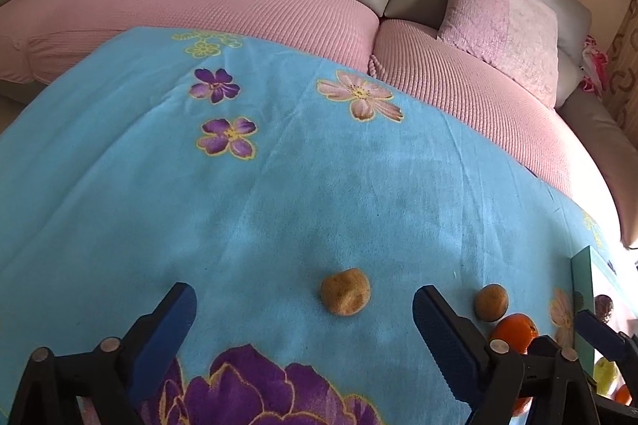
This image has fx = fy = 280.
Horizontally in the photo, is the path from the brownish fruit at x=490, y=301 to the blue floral cloth at x=247, y=170 to the right or to the left?
1. left
2. right
1.
Compared with the orange at x=518, y=330, is the blue floral cloth at x=247, y=170 further right or left in the photo?
1. left
2. right
1.
Where is the small tan fruit at x=344, y=293 relative to the orange at x=518, y=330 in the image, left or right?
1. left
2. right
1.
With the blue floral cloth at x=247, y=170 as the fixed target, is the small tan fruit at x=344, y=293 moved down or up in the image?
1. up
2. down
1.
Is the small tan fruit at x=344, y=293 narrow enough for a parallel gripper with a 1 centimetre stroke?
1. Yes
2. No
2.
Relative to where the brownish fruit at x=490, y=301 is in the frame, is the blue floral cloth at x=247, y=170 up or down?
1. up
2. down
1.
